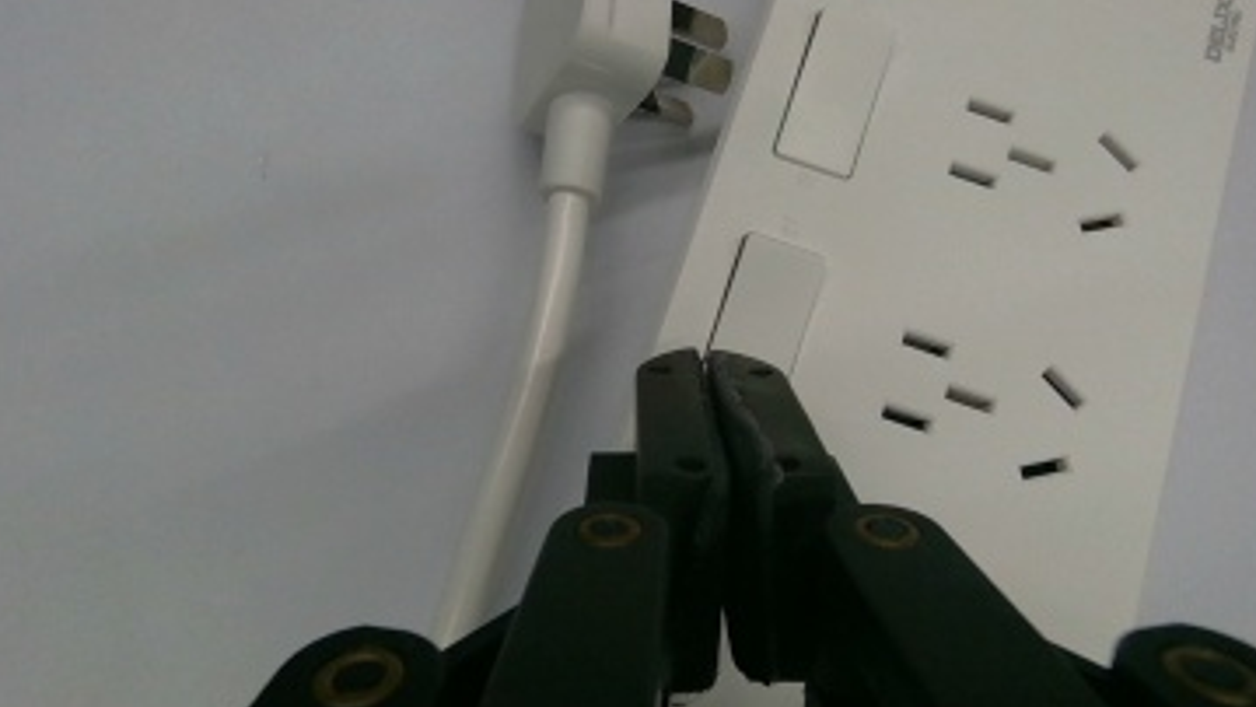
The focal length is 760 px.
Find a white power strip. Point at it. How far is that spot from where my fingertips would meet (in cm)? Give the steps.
Where the fingertips would meet: at (718, 423), depth ≈ 11.2 cm
White power strip: at (946, 257), depth ≈ 12.5 cm
Ahead = object depth - fingertip depth = 12.5 - 11.2 = 1.3 cm
Right of the fingertips ≈ 3.9 cm
Down from the fingertips ≈ -2.7 cm
Total distance = sqrt(ahead^2 + right^2 + down^2) = sqrt(1.3^2 + 3.9^2 + (-2.7)^2) = 4.9 cm
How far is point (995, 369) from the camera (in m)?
0.122
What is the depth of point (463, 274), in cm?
14.6
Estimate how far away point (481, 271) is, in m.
0.146
